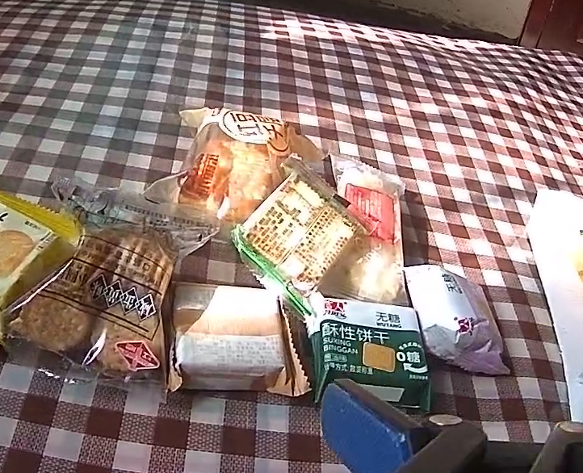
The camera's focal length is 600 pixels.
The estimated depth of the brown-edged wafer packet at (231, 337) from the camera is 26.7 centimetres.
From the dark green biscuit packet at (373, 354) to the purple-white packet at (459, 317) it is 5.0 centimetres.
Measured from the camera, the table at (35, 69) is 43.9 centimetres away.
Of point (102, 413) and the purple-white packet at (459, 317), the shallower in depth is point (102, 413).
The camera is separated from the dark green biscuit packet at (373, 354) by 27.7 centimetres.
